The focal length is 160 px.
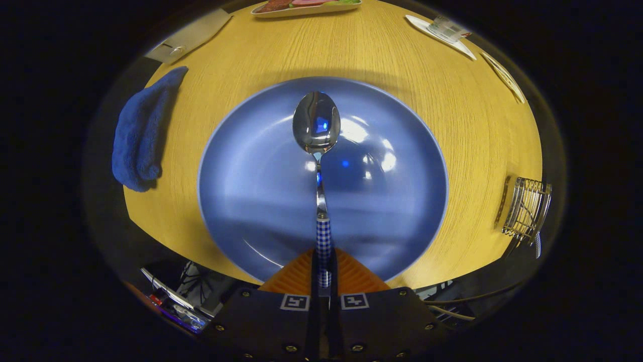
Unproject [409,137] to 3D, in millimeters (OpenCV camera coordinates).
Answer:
(74, -50, 125)

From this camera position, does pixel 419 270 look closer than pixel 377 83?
No

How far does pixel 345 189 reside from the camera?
140mm

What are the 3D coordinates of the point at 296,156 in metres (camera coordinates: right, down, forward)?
(-0.025, -0.030, 0.135)

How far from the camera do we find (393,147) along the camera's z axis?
0.133 meters

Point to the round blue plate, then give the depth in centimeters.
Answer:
[251,176], 13.6 centimeters

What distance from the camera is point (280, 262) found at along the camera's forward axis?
0.480 feet

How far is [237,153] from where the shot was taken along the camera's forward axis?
12.6 centimetres

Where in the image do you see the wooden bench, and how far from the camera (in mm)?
[452, 125], 132 mm

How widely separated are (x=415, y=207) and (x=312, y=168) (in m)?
0.103

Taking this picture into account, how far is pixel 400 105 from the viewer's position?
0.106 metres

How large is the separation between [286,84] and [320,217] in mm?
122

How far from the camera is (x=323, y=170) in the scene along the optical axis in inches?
5.41

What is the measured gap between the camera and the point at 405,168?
135 millimetres

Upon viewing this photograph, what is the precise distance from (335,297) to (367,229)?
88mm

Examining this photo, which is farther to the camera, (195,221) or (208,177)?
(195,221)

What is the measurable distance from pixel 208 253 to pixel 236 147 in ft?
0.514

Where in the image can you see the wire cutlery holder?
(526,207)

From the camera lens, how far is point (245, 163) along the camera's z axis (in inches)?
5.21

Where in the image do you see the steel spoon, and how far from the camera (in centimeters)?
(316, 125), 11.6 centimeters

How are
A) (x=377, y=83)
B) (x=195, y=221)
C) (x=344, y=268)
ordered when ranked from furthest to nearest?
(x=195, y=221), (x=377, y=83), (x=344, y=268)
